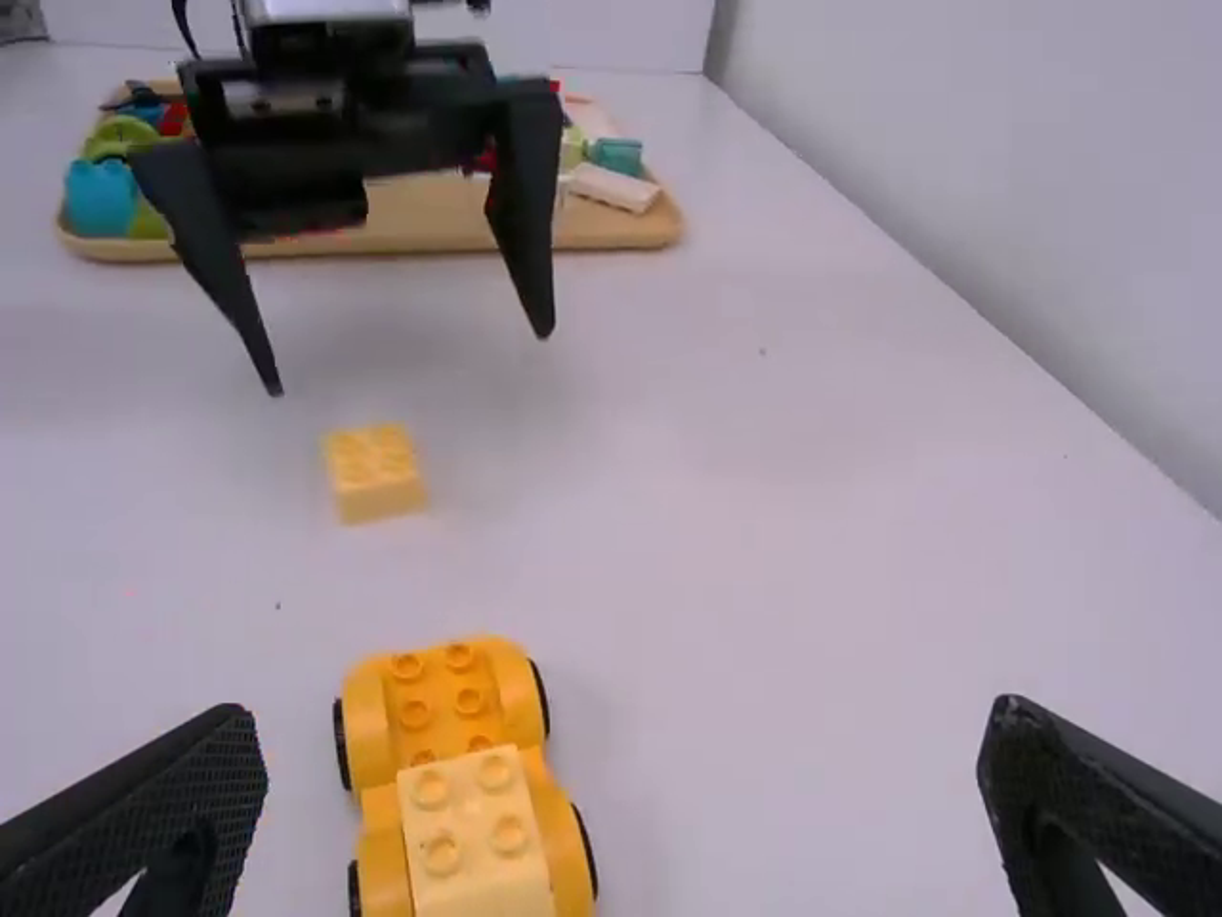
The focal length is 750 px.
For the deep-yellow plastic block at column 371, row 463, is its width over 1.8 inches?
no
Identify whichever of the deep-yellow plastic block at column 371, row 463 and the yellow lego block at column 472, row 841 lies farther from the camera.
the deep-yellow plastic block
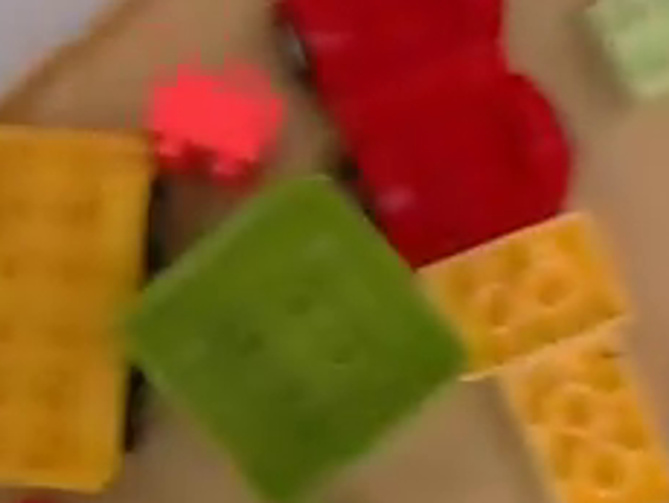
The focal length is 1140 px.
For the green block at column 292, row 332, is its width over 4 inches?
no
